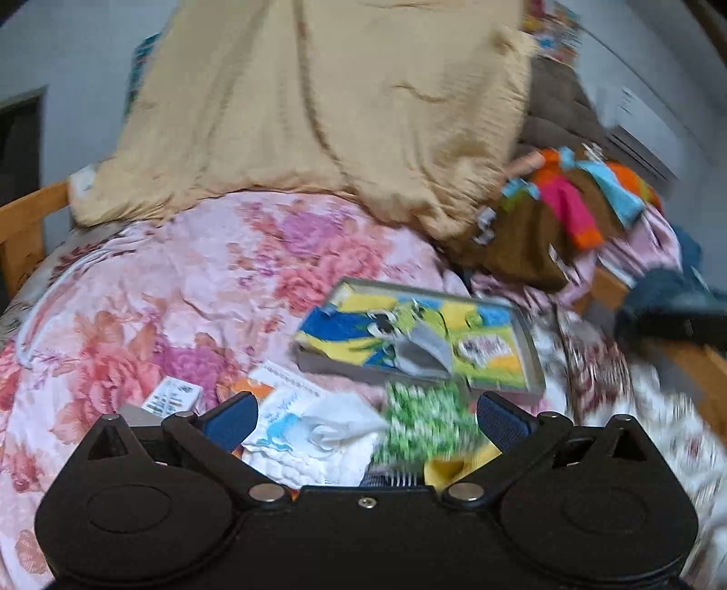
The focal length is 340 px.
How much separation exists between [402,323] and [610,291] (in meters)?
0.42

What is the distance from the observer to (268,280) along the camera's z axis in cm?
63.9

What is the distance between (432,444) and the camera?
0.33m

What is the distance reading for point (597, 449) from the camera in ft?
0.21

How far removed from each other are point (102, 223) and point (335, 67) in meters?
0.78

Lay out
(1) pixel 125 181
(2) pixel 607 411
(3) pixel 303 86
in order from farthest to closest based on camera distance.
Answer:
(3) pixel 303 86
(1) pixel 125 181
(2) pixel 607 411

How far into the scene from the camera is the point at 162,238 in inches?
22.59

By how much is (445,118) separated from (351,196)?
0.41 meters

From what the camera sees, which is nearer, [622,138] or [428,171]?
[428,171]

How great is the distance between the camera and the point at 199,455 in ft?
0.23

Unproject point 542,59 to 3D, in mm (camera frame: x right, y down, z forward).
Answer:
(529, -767, 711)

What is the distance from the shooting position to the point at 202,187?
0.70 meters

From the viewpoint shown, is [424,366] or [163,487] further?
[424,366]

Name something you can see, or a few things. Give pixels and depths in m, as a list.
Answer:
- painted tray (529, 345): 0.524 m
- small printed box (172, 395): 0.320 m
- white crumpled cloth (318, 435): 0.276 m
- small printed sticker (484, 349): 0.525 m
- grey face mask (425, 351): 0.458 m

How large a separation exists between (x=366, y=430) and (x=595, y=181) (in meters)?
0.69

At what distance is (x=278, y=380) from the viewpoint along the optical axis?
373 millimetres

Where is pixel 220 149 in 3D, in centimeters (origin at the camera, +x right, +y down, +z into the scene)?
(-37.2, -41.4, 73.0)

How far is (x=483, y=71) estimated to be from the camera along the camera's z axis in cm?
74.4
